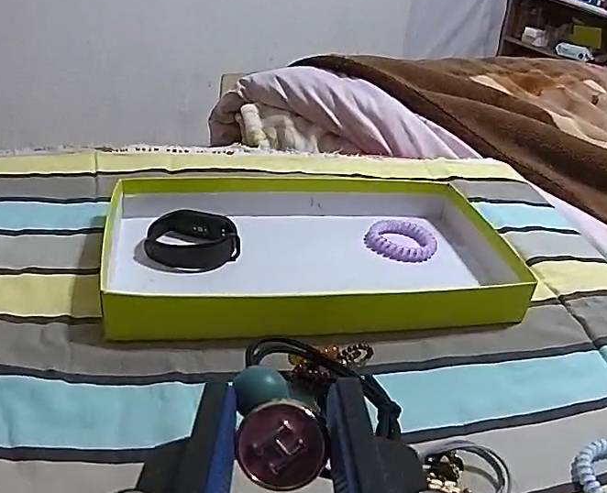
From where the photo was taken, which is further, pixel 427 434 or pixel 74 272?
pixel 74 272

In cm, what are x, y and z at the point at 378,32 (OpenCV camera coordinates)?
(26.6, -74.8, 186.5)

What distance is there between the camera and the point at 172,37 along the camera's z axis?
1385mm

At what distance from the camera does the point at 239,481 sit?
9.47 inches

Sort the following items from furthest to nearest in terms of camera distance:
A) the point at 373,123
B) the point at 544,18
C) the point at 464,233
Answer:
the point at 544,18 > the point at 373,123 > the point at 464,233

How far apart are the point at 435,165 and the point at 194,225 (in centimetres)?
29.5

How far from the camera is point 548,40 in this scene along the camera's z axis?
230.9cm

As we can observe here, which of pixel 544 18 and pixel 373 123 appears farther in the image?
pixel 544 18

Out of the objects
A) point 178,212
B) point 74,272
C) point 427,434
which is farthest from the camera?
point 178,212

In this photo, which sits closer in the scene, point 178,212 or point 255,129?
point 178,212

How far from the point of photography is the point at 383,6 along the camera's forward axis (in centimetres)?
182.2

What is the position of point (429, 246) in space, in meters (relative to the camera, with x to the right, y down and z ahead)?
(0.098, 0.000, 0.431)

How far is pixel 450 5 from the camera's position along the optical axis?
6.769 feet

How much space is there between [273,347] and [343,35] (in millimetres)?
1637

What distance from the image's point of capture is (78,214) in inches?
16.53

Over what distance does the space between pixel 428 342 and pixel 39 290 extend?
0.822 ft

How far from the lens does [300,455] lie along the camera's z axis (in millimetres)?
107

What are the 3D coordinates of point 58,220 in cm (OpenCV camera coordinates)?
(-19.1, -2.1, 41.0)

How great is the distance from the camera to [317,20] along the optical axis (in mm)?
1667

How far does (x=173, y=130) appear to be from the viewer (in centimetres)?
152.7

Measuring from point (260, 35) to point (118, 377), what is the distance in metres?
1.45

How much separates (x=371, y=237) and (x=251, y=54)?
1286 millimetres

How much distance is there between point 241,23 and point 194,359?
1.39 metres
